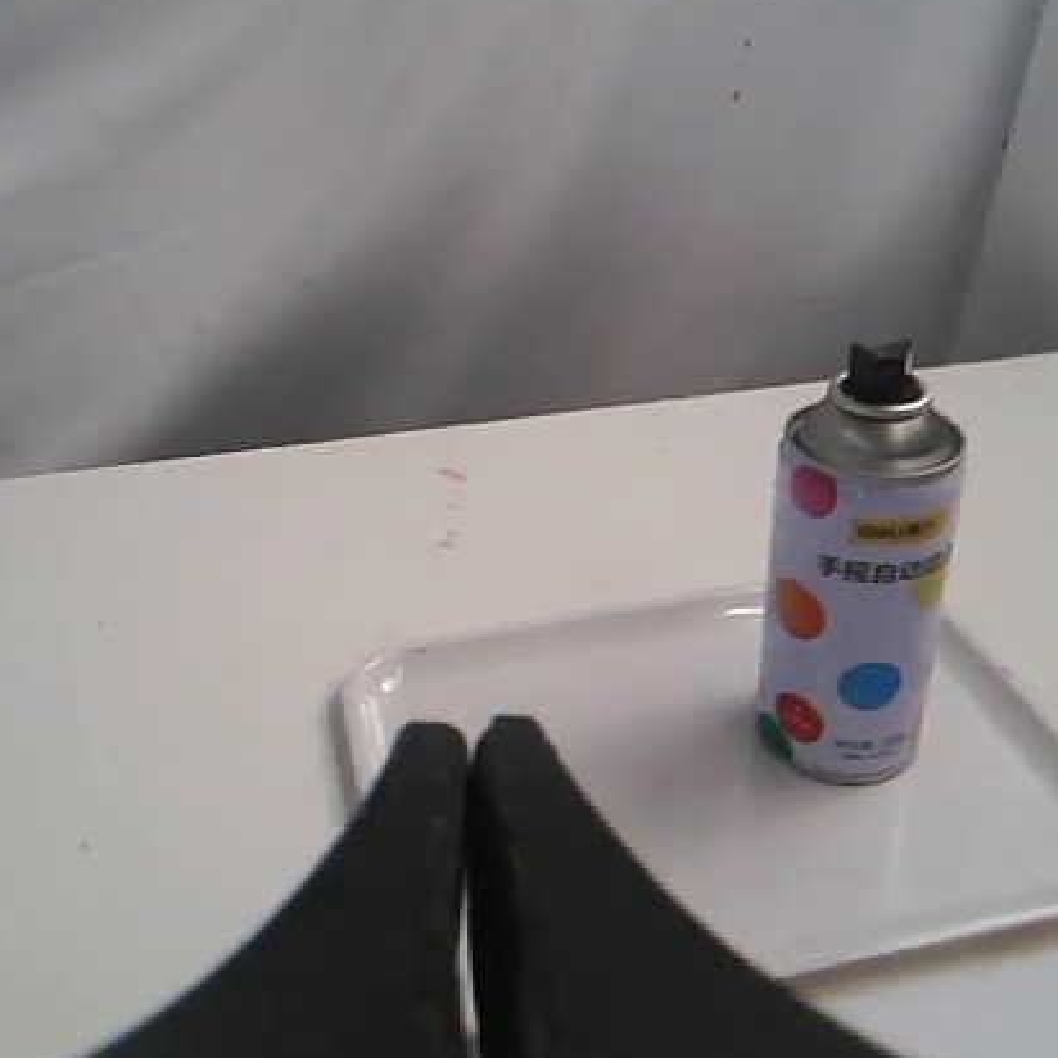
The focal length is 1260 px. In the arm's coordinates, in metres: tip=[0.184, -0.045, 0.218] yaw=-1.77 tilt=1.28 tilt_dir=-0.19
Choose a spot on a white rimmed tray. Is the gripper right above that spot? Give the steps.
White rimmed tray: at (1005, 828)
Spot straight below the gripper: below the picture
Gap right in the picture ≈ 0.183 m
Gap up in the picture ≈ 0.222 m
Picture right, in the arm's axes = (cos(yaw), sin(yaw)) = (cos(-1.77), sin(-1.77)) = (-0.198, -0.980)
Picture up, in the arm's axes = (-sin(yaw), cos(yaw)) = (0.980, -0.198)
Move = gap right * picture right + gap up * picture up = 0.183 * (-0.198, -0.980) + 0.222 * (0.980, -0.198) = (0.181, -0.223) m
Goal = tip + move = (0.184, -0.045) + (0.181, -0.223) = (0.365, -0.268) m
Distance to move = sqrt(0.181^2 + (-0.223)^2) = 0.287 m
Lined up (within 0.02 m)? 0.287 >= 0.02, so no
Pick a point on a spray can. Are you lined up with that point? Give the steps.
Spray can: at (866, 607)
Spot straight below the gripper: below the picture
Gap right in the picture ≈ 0.130 m
Gap up in the picture ≈ 0.254 m
Picture right, in the arm's axes = (cos(yaw), sin(yaw)) = (cos(-1.77), sin(-1.77)) = (-0.198, -0.980)
Picture up, in the arm's axes = (-sin(yaw), cos(yaw)) = (0.980, -0.198)
Move = gap right * picture right + gap up * picture up = 0.130 * (-0.198, -0.980) + 0.254 * (0.980, -0.198) = (0.223, -0.178) m
Goal = tip + move = (0.184, -0.045) + (0.223, -0.178) = (0.407, -0.223) m
Distance to move = sqrt(0.223^2 + (-0.178)^2) = 0.285 m
Lined up (within 0.02 m)? 0.285 >= 0.02, so no
